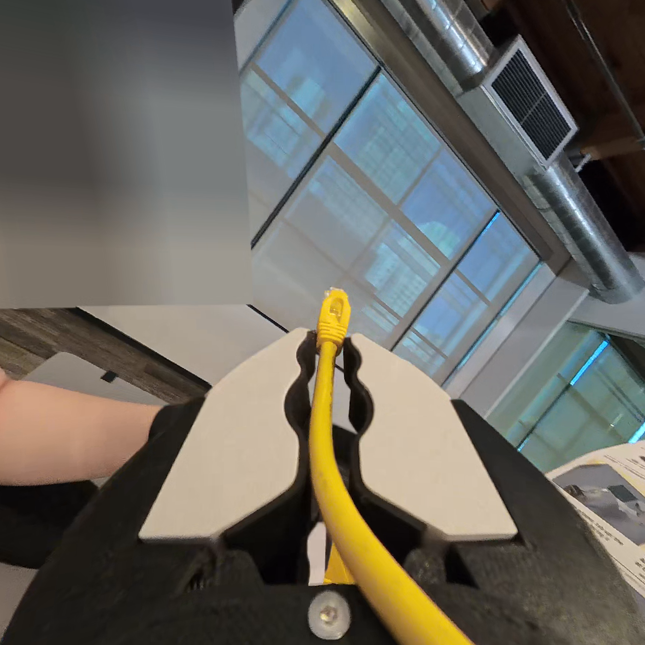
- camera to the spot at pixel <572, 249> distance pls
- That's 293 cm.
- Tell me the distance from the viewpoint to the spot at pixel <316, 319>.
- Roughly 321 cm from the viewpoint.
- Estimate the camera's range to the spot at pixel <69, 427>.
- Somewhere near 37 cm.
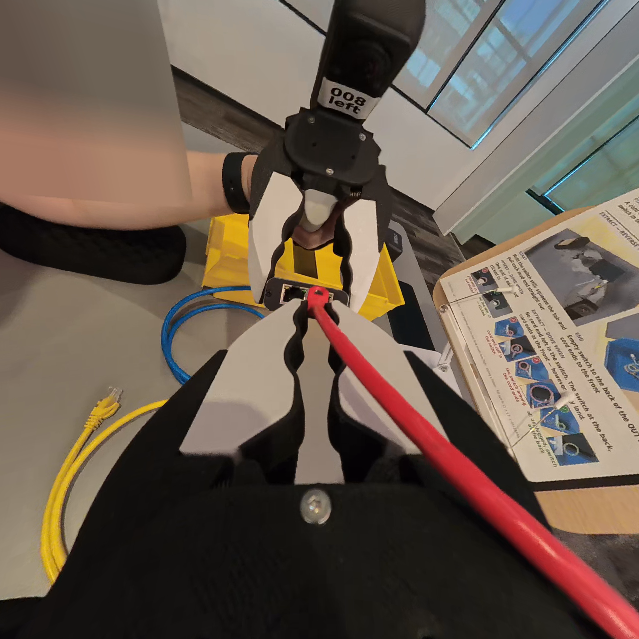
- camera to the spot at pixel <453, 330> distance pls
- That's 38 cm.
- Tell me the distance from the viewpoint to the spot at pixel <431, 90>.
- Roughly 244 cm from the viewpoint.
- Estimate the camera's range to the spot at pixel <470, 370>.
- Somewhere near 34 cm.
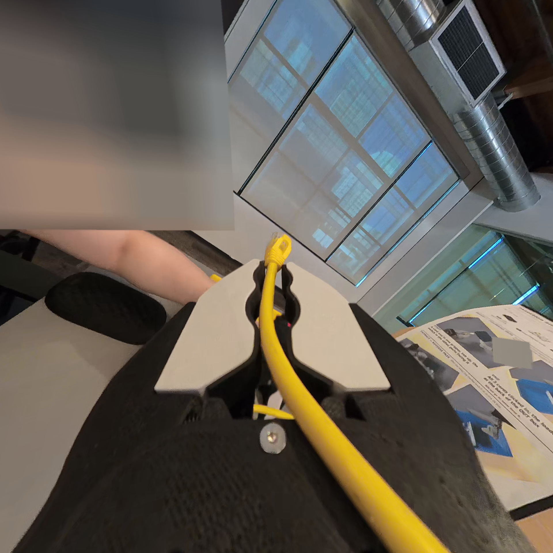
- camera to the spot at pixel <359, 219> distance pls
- That's 326 cm.
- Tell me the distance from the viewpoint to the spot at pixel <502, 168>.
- Roughly 241 cm from the viewpoint.
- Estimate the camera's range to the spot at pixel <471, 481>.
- Somewhere near 5 cm.
